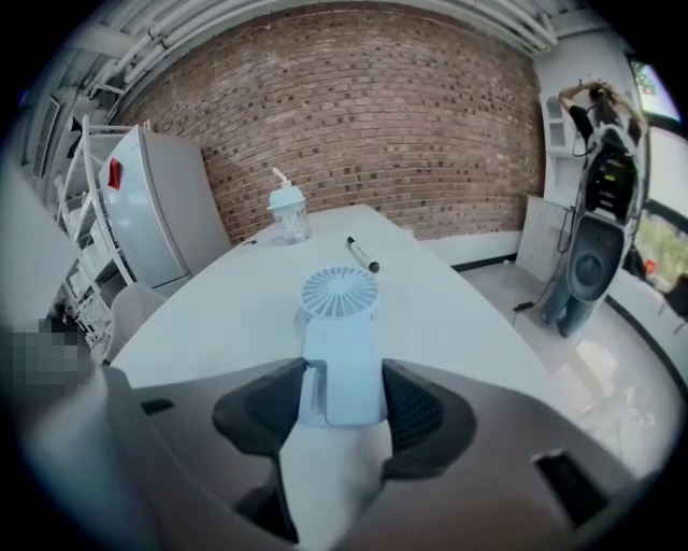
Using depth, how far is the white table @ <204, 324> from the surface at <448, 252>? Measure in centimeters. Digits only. 178.7
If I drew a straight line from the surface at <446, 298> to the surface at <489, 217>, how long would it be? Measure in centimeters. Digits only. 184.1
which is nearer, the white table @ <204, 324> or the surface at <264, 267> white table @ <204, 324>
